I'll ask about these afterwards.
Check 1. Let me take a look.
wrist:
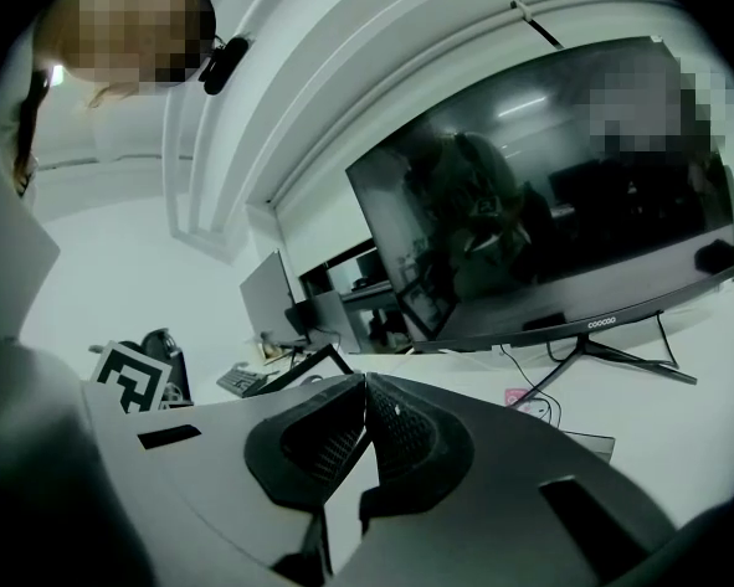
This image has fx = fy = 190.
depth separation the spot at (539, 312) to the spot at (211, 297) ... 1204 mm
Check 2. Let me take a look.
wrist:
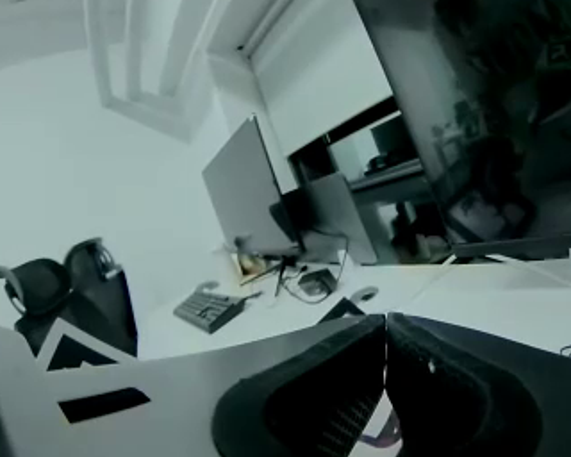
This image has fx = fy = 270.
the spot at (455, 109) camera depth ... 204 mm
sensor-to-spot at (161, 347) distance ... 804 mm
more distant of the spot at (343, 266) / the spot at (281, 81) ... The spot at (281, 81)
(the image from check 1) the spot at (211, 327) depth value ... 1363 mm
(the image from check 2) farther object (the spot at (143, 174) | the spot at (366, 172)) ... The spot at (143, 174)
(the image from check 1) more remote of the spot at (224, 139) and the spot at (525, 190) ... The spot at (224, 139)
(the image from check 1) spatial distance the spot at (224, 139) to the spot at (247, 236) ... 647 mm
